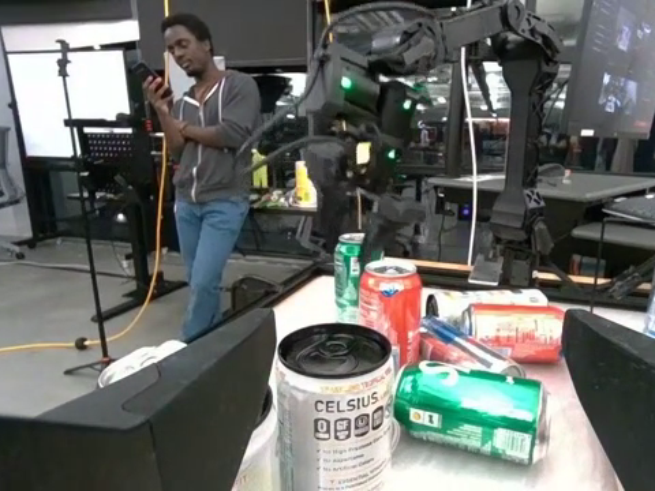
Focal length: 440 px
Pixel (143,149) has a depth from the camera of 246 centimeters.
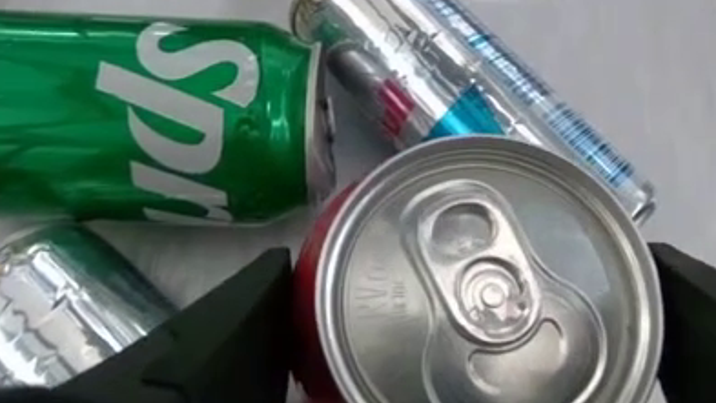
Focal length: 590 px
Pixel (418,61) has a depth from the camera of 19 centimeters.
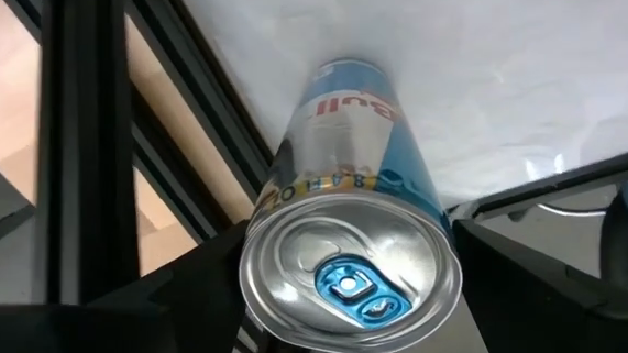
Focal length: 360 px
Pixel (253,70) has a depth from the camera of 21 centimeters.
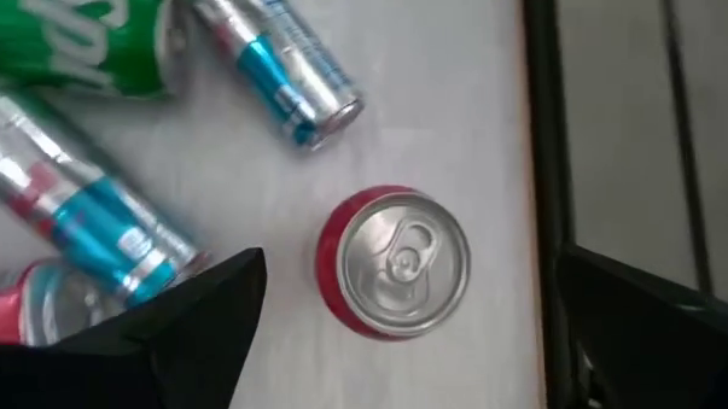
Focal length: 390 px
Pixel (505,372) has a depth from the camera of 29 centimeters.
